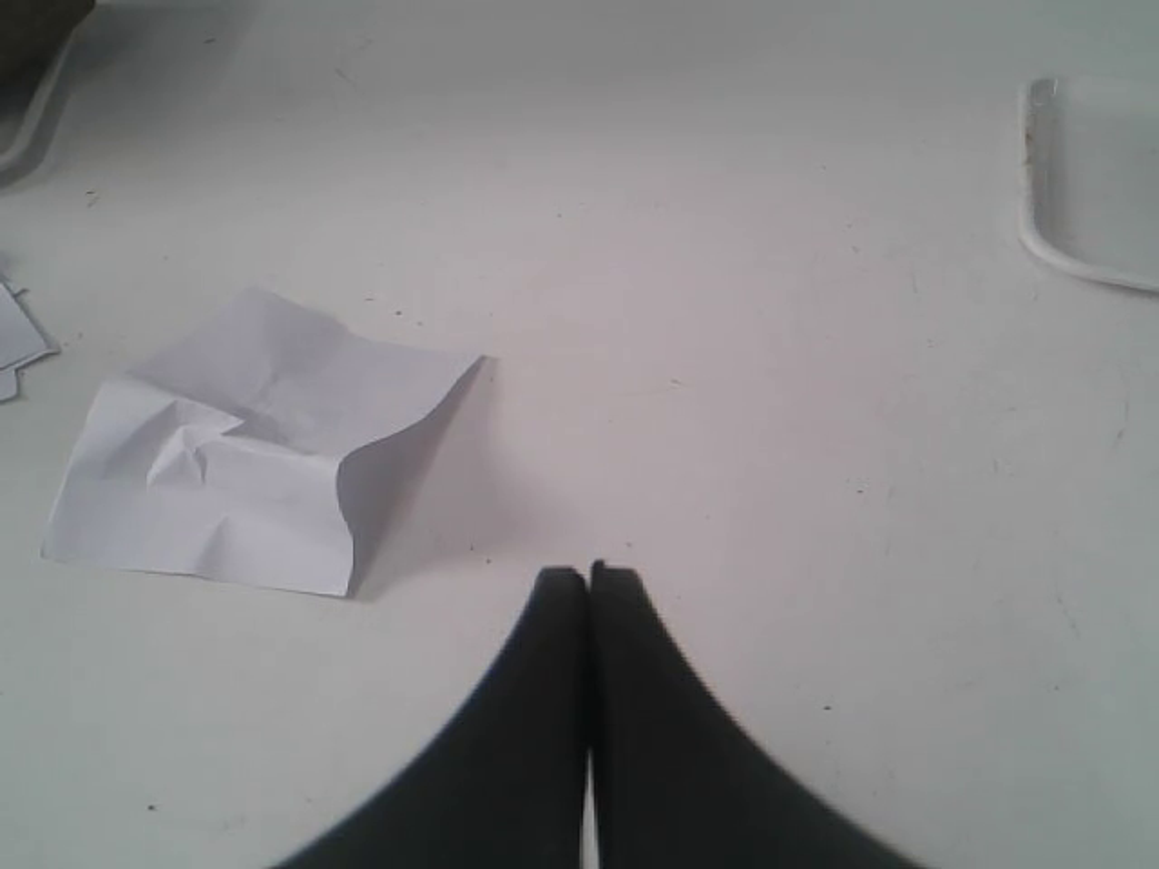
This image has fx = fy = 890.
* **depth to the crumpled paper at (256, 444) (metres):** 0.28
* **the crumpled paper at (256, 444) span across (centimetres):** 11
